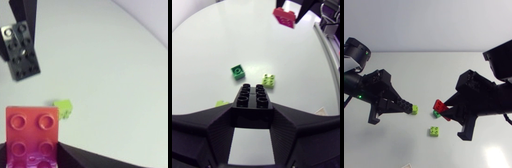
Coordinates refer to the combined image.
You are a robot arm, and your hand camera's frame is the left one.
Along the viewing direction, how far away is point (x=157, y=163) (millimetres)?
About 339 millimetres from the camera.
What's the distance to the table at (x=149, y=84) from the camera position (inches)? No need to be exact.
Close to 19 inches.
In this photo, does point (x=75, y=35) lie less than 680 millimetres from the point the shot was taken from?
yes
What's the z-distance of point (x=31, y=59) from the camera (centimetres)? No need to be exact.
The depth is 19 centimetres.
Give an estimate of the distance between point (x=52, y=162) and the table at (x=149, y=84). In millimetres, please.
Approximately 438 millimetres.
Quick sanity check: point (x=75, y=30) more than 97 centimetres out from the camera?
no
